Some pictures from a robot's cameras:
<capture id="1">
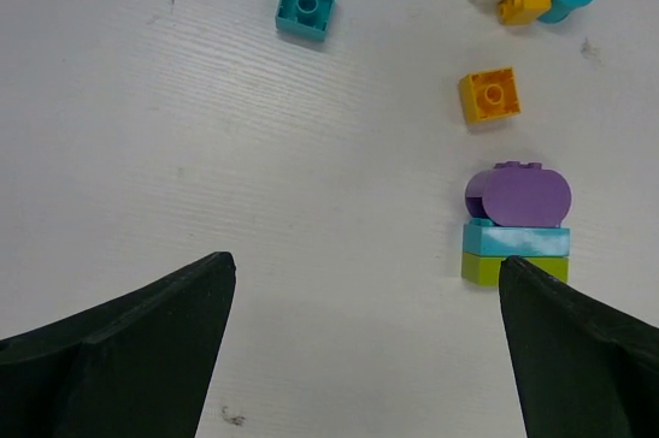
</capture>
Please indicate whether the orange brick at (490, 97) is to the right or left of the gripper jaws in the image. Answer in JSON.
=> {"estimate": "right"}
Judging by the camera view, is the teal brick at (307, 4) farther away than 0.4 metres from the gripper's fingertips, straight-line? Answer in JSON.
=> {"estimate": false}
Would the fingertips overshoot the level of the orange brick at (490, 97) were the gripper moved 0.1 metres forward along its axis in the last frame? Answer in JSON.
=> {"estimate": false}
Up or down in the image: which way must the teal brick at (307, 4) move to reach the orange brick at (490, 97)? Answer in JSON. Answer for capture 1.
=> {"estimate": "down"}
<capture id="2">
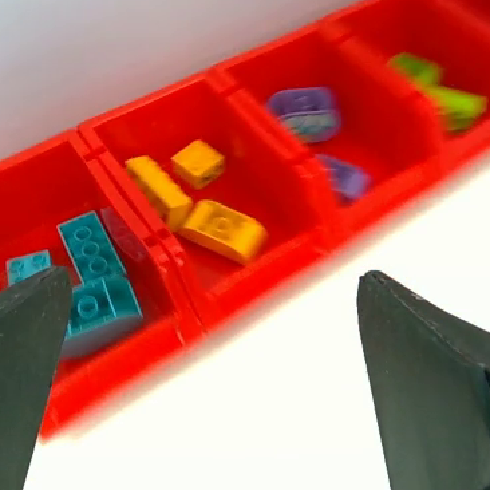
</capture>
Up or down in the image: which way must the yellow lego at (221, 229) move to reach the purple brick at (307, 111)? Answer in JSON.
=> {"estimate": "up"}
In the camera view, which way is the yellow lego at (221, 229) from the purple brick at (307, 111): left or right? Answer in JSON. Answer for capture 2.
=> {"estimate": "left"}
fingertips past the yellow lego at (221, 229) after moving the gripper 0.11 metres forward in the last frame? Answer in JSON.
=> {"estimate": false}
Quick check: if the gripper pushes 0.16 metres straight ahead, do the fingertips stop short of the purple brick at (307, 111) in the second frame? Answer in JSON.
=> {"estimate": true}
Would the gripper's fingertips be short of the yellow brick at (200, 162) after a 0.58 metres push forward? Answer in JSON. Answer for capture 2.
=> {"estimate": false}
